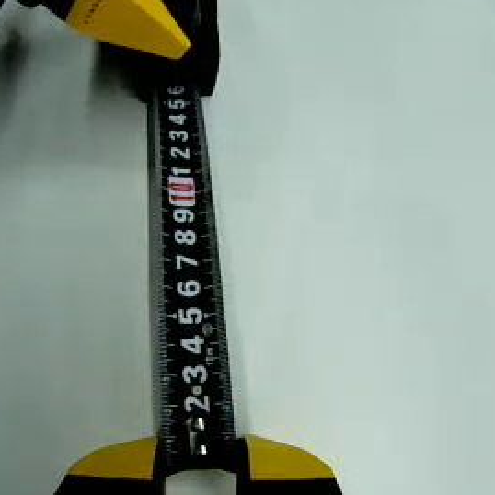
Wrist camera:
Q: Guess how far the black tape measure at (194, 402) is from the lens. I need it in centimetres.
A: Estimated at 11.0 cm.
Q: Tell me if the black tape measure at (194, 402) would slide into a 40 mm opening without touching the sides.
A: Yes
